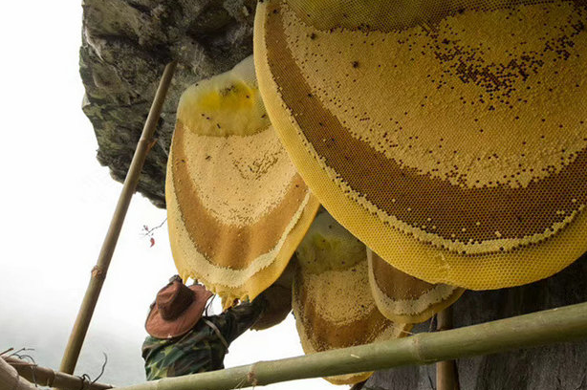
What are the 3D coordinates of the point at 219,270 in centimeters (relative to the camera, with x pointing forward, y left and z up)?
(255, 37, -37)

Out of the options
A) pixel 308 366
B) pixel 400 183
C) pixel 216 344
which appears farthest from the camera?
pixel 216 344

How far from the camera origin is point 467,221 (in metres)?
1.63

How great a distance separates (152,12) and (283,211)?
1.27 meters

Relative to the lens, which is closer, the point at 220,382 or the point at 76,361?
the point at 220,382

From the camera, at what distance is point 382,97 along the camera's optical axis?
186 cm

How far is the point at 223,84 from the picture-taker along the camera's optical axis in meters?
2.78

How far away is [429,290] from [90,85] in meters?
2.42

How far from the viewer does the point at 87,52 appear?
3027mm

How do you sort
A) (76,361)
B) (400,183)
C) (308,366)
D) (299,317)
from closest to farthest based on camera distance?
(308,366)
(400,183)
(76,361)
(299,317)

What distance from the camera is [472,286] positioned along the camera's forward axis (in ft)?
5.11

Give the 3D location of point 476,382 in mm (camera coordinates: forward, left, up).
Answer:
(3405, -1213, -1243)

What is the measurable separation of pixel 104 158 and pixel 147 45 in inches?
57.4

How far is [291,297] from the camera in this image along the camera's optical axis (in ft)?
13.5

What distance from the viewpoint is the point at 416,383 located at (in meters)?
4.18

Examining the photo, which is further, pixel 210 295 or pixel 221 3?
pixel 210 295

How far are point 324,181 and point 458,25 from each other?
774mm

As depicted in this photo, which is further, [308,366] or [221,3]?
[221,3]

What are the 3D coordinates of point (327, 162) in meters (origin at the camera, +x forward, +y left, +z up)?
(1.77, -0.12, 0.11)

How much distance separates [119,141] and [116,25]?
123 centimetres

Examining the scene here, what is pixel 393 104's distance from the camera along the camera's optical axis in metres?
1.84

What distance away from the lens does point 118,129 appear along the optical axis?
3678 mm

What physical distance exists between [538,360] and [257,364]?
226 cm
